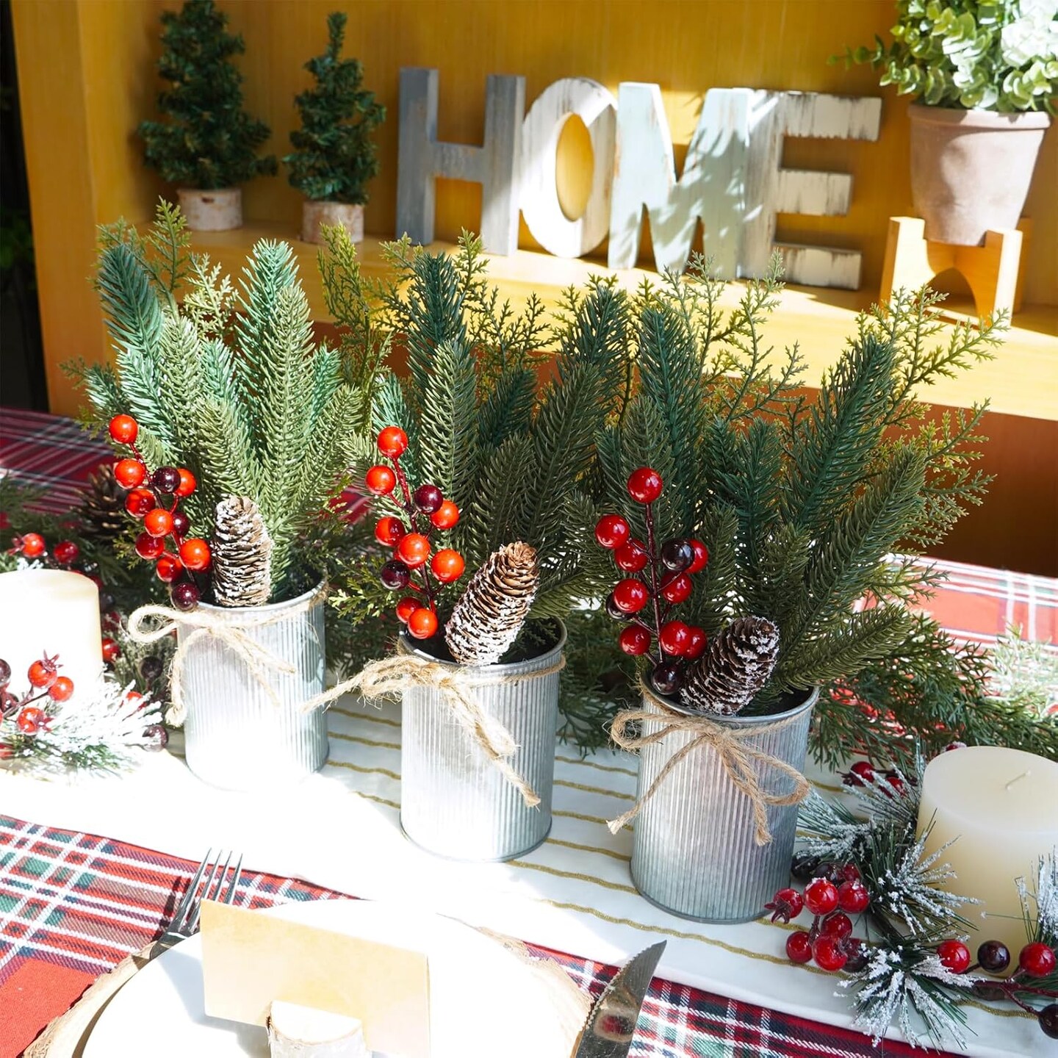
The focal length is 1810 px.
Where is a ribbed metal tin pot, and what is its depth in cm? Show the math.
Pixel: (466, 774)
Edge pixels: (449, 857), (563, 627)
Apparent span = sqrt((563 - 449)^2 + (857 - 627)^2) = 257 px
True span ≈ 14.6 cm
Depth = focal length * true span / apparent span = 1810 * 14.6 / 257 = 102.8 cm
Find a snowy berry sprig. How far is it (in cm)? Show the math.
Pixel: (652, 587)
Edge pixels: (632, 471), (671, 693)
Apparent span = sqrt((671 - 632)^2 + (693 - 471)^2) = 225 px
True span ≈ 11.8 cm
Depth = focal length * true span / apparent span = 1810 * 11.8 / 225 = 94.9 cm
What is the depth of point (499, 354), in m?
1.112
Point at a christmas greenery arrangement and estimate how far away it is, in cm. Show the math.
Pixel: (483, 451)
Edge pixels: (476, 242), (476, 663)
Apparent span = 663 - 242 = 421 px
True span ≈ 23.7 cm
Depth = focal length * true span / apparent span = 1810 * 23.7 / 421 = 101.9 cm
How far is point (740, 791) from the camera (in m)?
0.968
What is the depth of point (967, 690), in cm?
114.2
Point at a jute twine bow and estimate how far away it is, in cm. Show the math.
Pixel: (453, 699)
Edge pixels: (368, 665), (538, 793)
Apparent span = sqrt((538 - 368)^2 + (793 - 665)^2) = 213 px
True span ≈ 11.6 cm
Depth = focal length * true span / apparent span = 1810 * 11.6 / 213 = 98.6 cm
